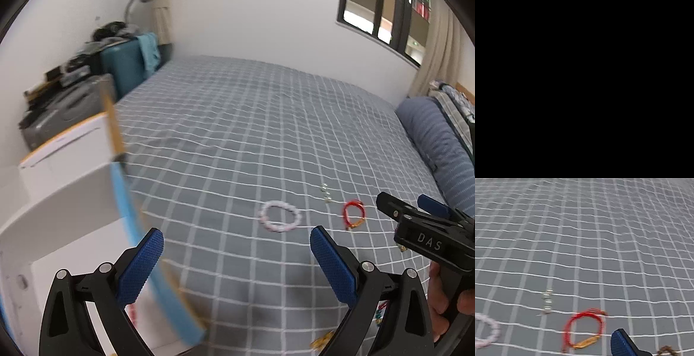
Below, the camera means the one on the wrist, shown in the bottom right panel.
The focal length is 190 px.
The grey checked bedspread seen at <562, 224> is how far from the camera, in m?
0.508 m
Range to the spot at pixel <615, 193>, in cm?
71.4 cm
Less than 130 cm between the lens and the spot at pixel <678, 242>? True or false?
True
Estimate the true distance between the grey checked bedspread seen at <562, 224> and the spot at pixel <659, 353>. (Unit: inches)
15.2 in
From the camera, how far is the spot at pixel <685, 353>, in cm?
29.0 cm
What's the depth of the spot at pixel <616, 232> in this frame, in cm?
52.2 cm
